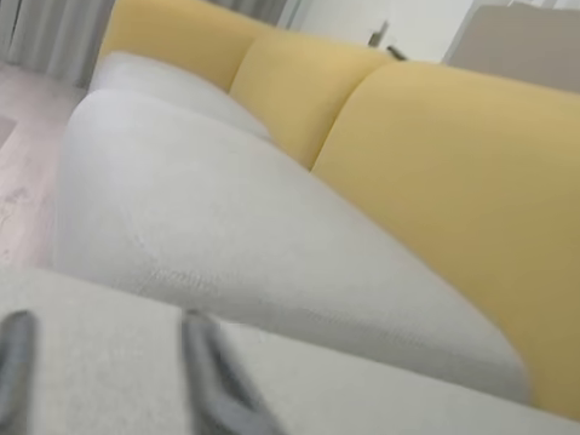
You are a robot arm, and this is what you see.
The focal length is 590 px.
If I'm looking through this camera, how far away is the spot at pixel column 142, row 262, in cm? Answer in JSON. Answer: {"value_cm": 62.1}
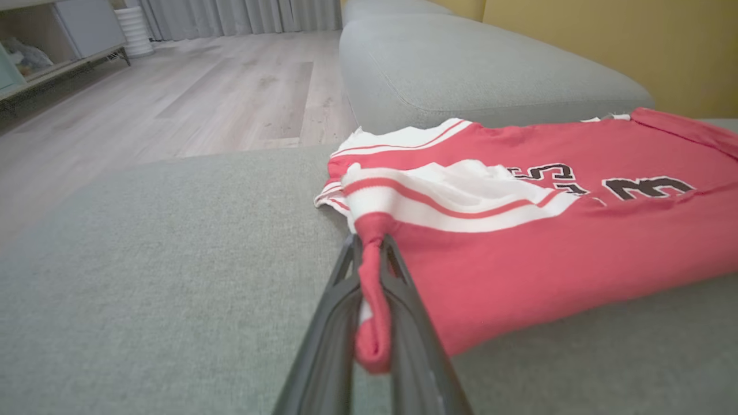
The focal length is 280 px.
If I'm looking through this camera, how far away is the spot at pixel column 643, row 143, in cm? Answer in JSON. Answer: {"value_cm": 27.0}
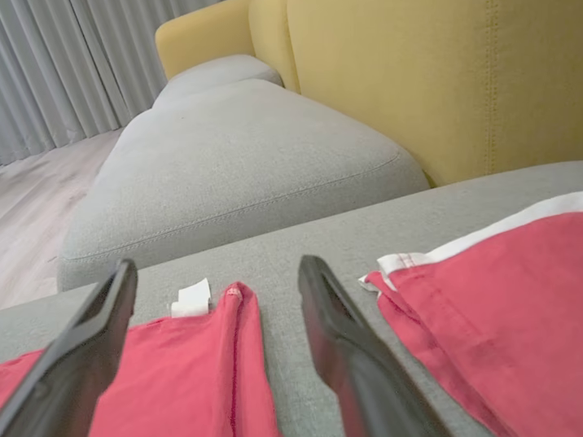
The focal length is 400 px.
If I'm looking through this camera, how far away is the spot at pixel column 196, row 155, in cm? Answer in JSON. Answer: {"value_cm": 67.9}
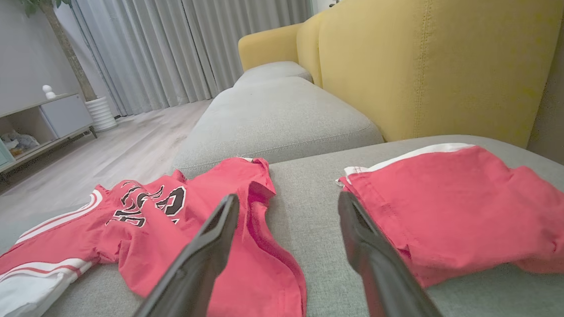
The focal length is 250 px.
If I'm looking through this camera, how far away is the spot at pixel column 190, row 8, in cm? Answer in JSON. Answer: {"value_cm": 321.2}
